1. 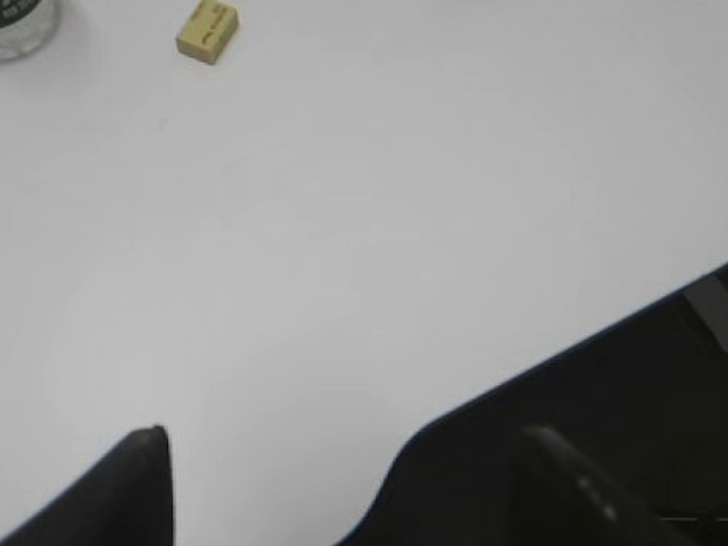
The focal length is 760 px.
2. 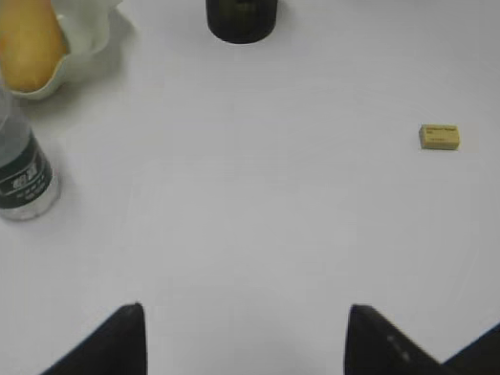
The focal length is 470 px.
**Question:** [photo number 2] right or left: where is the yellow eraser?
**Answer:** right

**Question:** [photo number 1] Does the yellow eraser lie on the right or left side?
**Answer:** left

